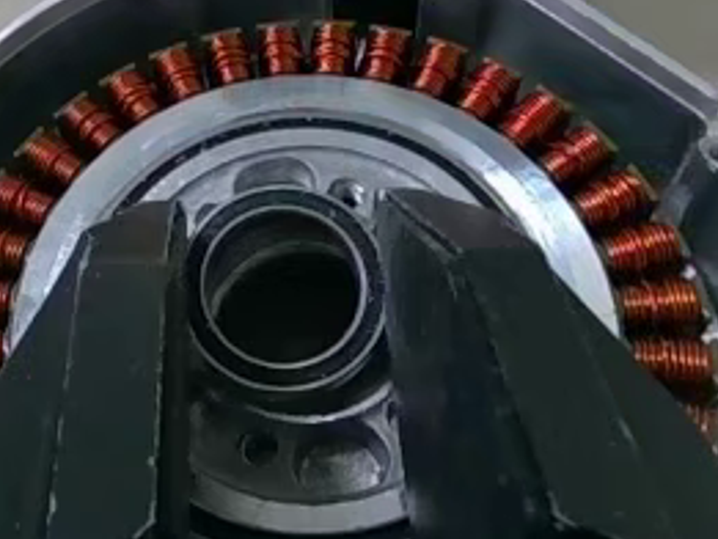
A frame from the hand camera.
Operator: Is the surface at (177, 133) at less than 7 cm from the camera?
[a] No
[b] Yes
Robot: a
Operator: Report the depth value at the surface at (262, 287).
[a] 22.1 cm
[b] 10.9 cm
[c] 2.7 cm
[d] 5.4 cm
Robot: b
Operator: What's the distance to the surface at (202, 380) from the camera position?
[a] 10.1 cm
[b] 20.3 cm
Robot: a
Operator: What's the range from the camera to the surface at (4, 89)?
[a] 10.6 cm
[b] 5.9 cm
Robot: a
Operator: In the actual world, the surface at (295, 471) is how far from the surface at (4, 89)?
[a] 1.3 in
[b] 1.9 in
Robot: b
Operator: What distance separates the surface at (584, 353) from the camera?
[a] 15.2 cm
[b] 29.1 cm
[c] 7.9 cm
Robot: c
